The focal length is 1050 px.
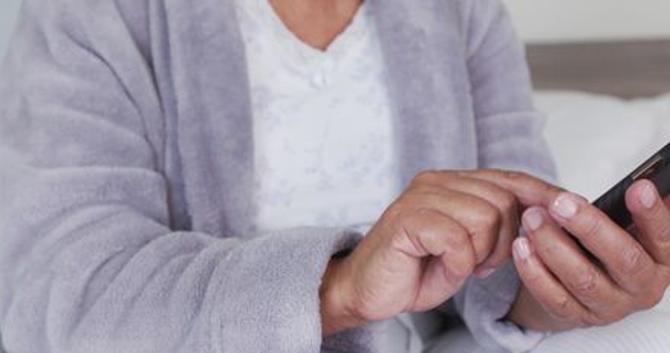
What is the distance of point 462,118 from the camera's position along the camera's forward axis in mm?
1093

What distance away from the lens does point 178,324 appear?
793 mm

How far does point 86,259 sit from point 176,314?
0.10m

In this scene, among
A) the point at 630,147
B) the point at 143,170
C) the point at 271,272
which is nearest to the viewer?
the point at 271,272

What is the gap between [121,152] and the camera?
0.92 metres

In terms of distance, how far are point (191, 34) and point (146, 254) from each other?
245 mm

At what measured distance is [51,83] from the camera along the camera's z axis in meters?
0.91

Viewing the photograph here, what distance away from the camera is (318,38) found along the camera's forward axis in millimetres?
1103

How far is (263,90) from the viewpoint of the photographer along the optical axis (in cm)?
106

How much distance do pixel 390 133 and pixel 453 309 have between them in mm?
194

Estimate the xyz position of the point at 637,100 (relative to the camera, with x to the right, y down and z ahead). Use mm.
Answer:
(511, -129, 1775)

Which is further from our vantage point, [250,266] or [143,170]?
[143,170]

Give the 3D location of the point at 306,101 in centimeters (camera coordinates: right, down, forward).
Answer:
(-3, -8, 107)

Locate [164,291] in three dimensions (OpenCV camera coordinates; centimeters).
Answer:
(-13, 9, 81)

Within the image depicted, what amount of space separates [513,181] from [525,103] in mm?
368

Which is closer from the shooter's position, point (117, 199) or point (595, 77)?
point (117, 199)

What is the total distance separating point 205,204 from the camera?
97cm

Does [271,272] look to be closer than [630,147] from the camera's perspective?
Yes

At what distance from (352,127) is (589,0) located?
88 centimetres

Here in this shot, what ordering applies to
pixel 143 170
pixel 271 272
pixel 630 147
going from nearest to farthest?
pixel 271 272
pixel 143 170
pixel 630 147

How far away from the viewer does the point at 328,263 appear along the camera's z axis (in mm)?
796

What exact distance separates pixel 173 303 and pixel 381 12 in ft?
1.45

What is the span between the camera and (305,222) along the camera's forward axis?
1.06m
